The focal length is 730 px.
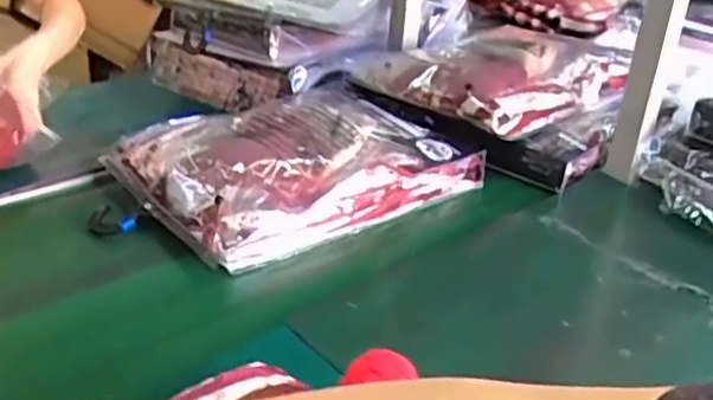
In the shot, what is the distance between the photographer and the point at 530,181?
1.004 metres

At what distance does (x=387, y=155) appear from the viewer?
0.941m

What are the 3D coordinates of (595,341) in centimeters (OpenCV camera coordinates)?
(23.1, 13.7, 70.6)

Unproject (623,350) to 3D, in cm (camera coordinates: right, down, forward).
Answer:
(25.4, 14.4, 69.5)

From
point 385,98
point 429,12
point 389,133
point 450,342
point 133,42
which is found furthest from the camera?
point 133,42

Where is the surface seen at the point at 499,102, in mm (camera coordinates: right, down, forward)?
(189, -130, 969)

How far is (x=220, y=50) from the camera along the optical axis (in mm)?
1183

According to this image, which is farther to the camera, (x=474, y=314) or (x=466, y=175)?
(x=466, y=175)

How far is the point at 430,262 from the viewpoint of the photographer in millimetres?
853

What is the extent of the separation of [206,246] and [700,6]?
1.862 metres

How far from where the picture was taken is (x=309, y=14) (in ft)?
4.174

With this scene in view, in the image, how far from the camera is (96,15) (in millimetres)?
2409

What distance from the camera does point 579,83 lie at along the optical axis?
1062 millimetres

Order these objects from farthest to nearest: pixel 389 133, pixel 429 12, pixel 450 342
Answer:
pixel 429 12 → pixel 389 133 → pixel 450 342

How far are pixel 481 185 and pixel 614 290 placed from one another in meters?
0.280

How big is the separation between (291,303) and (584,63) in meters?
0.612

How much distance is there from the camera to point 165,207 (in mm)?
836

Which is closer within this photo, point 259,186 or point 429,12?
point 259,186

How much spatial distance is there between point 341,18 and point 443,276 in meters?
0.593

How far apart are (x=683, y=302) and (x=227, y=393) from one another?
498mm

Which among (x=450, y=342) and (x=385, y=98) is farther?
(x=385, y=98)

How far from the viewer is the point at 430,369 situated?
0.688m

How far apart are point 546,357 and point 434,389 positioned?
0.385 meters
